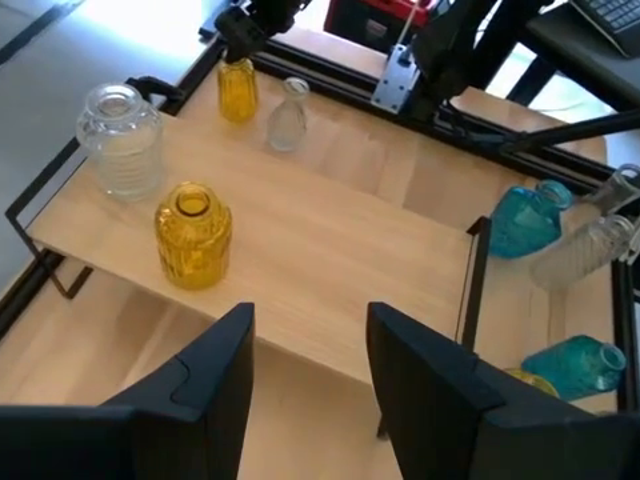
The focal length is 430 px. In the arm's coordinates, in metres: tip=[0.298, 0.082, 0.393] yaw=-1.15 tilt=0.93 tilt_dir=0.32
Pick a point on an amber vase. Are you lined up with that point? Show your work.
Amber vase: pixel (192, 215)
Going straight down, the gripper lands at: (226, 474)
Error right in the image ≈ -0.047 m
Error up in the image ≈ 0.150 m
Image right, in the arm's axes = (cos(yaw), sin(yaw)) = (cos(-1.15), sin(-1.15)) = (0.408, -0.913)
Image up, in the arm's axes = (-sin(yaw), cos(yaw)) = (0.913, 0.408)
Move = error right * image right + error up * image up = -0.047 * (0.408, -0.913) + 0.150 * (0.913, 0.408) = (0.118, 0.104) m
Target = tip + move = (0.298, 0.082) + (0.118, 0.104) = (0.416, 0.186) m
Distance to move = sqrt(0.118^2 + 0.104^2) = 0.157 m
Lined up (within 0.02 m)? 0.157 >= 0.02, so no
